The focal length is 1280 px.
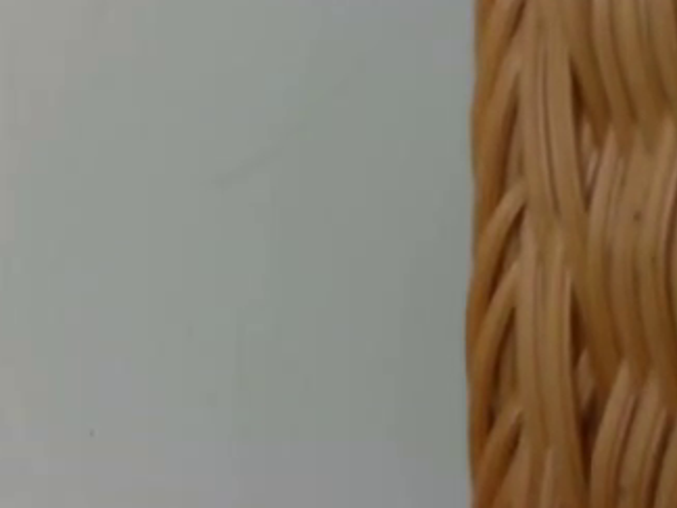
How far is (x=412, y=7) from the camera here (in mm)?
269

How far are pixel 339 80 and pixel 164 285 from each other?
56mm

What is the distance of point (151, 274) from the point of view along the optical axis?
0.240 m

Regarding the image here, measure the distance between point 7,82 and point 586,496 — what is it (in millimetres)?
140

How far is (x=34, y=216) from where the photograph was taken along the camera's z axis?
0.229 meters

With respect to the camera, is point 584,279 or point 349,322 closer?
point 584,279

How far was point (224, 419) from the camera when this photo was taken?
0.248 meters

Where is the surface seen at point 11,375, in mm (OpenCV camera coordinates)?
(-59, 22, 227)

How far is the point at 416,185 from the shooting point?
10.64 inches

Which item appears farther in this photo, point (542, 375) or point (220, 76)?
point (220, 76)

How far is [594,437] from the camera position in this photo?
0.128 metres

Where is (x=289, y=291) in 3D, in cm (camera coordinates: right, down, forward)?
(-1.0, 0.7, 25.5)

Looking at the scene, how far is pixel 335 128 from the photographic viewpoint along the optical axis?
260mm

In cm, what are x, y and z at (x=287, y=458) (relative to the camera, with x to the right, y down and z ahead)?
(-1.0, 4.1, 25.5)

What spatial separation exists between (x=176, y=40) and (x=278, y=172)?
0.107ft

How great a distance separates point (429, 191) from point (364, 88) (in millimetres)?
26

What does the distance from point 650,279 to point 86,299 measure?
0.454ft

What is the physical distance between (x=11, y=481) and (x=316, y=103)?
95mm

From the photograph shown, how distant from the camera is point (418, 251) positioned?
0.271 metres

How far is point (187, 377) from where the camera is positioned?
0.244 meters

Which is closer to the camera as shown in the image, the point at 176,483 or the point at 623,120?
the point at 623,120
